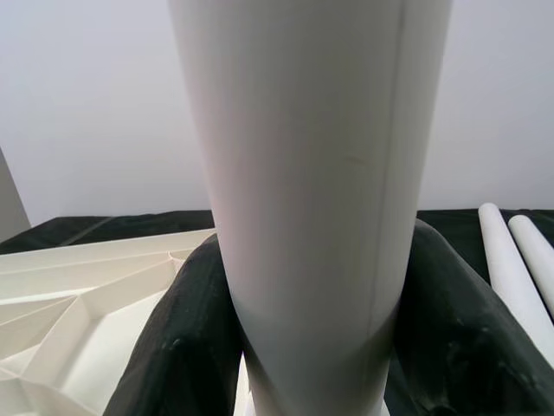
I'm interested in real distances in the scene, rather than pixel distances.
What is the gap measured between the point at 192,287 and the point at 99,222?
0.636 metres

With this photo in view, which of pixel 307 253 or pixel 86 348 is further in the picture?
pixel 86 348

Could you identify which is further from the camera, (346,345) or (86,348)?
(86,348)

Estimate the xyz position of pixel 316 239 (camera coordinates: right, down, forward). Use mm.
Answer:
(6, 5, 53)

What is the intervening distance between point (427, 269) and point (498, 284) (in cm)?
37.3

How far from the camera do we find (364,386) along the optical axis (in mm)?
70

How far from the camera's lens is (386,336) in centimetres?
6.7

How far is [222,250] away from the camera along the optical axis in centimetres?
6.2

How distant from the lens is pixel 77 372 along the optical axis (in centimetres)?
27.9

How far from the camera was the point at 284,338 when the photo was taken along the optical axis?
6.2 centimetres

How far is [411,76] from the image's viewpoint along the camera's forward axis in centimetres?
5.3

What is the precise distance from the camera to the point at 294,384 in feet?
0.220

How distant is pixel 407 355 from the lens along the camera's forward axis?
6.5cm

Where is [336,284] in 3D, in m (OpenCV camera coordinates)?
(0.009, 0.013, 0.056)

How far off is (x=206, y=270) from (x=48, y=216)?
741 millimetres

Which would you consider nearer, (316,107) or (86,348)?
(316,107)

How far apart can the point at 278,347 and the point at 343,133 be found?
0.039 metres

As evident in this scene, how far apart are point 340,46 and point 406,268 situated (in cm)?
4.0

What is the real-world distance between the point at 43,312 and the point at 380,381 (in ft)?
1.164

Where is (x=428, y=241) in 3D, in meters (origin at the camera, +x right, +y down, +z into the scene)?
(0.029, 0.007, 0.069)

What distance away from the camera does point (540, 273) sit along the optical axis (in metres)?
0.385
